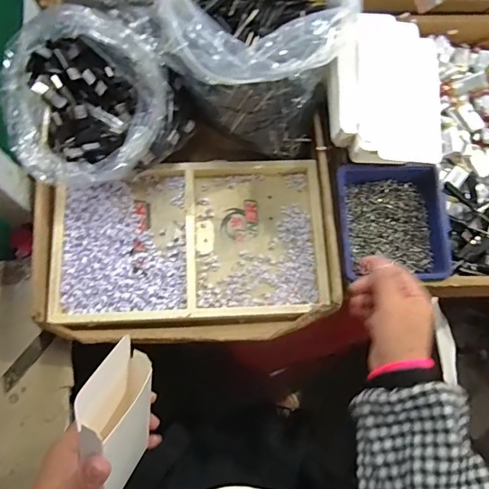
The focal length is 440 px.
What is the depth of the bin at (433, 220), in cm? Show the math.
Opposite edges: (425, 165), (425, 281)
Real span ≈ 14.1 cm
Apparent span = 281 − 165 = 116 px
Depth = focal length × real span / apparent span = 440 × 14.1 / 116 = 53.5 cm
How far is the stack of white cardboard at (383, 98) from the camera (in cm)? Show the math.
Opposite edges: (383, 14), (383, 163)
Real span ≈ 17.1 cm
Apparent span = 163 − 14 = 149 px
Depth = focal length × real span / apparent span = 440 × 17.1 / 149 = 50.5 cm
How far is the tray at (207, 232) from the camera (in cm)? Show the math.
Opposite edges: (52, 246), (324, 239)
Real span ≈ 33.4 cm
Apparent span = √((324 − 52)² + (246 − 239)²) = 272 px
Depth = focal length × real span / apparent span = 440 × 33.4 / 272 = 54.0 cm
